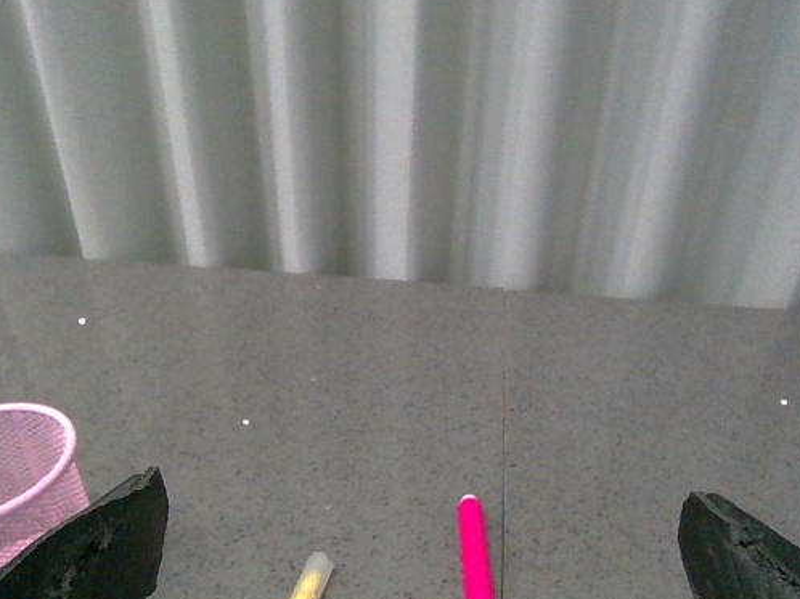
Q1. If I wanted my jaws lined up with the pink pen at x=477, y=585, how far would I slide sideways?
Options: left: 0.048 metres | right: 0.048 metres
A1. right: 0.048 metres

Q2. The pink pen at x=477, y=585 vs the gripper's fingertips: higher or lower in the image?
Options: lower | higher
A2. lower

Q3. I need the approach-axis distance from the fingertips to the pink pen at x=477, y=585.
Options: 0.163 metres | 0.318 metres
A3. 0.163 metres

